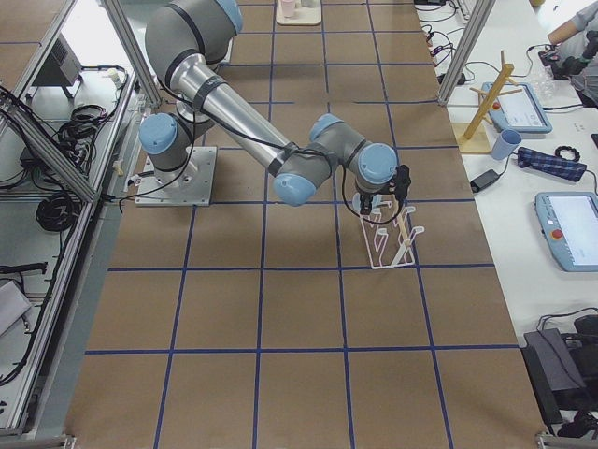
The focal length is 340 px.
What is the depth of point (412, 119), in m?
1.367
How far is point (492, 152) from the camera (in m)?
1.354
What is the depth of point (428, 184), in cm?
121.5
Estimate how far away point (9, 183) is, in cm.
200.1
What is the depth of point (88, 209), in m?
1.945
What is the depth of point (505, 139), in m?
1.292
